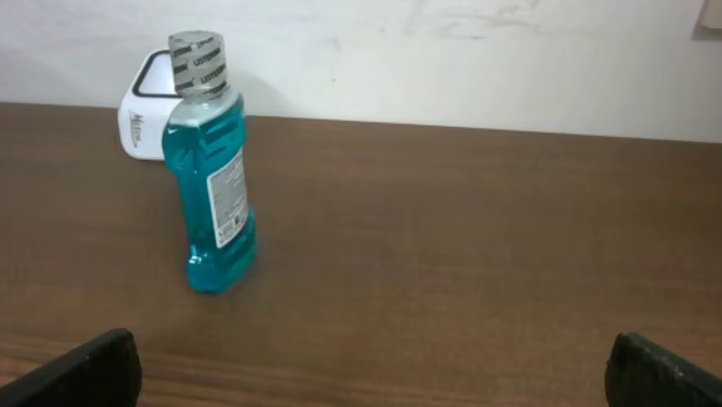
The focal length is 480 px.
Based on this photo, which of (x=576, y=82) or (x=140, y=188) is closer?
(x=140, y=188)

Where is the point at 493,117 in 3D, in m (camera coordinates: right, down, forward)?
(0.170, -0.111, 0.612)

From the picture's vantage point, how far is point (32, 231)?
415mm

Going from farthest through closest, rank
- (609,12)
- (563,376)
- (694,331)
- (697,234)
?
1. (609,12)
2. (697,234)
3. (694,331)
4. (563,376)

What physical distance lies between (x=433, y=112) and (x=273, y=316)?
372 millimetres

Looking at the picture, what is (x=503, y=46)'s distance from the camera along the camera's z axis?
1.845 feet

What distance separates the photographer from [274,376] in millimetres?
297

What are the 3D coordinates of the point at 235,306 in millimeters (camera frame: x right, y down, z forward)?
(-88, 72, 346)

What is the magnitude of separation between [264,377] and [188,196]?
12.1 cm

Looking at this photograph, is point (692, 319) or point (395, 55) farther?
point (395, 55)

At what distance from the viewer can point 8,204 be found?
44.7cm

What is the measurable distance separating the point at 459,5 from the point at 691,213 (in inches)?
12.84

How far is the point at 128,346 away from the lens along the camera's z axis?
95 millimetres

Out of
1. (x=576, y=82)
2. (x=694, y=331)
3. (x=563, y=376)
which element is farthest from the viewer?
(x=576, y=82)

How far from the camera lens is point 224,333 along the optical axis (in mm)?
324

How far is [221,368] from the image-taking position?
0.300m

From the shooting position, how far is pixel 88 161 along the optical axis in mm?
520

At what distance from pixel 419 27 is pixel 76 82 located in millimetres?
456

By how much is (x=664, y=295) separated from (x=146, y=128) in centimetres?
49.7

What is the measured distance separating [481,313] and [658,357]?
0.884 ft

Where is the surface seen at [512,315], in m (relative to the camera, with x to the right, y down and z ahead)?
(0.107, 0.078, 0.342)

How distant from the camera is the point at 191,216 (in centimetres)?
31.9

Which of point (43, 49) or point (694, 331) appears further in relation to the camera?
point (43, 49)
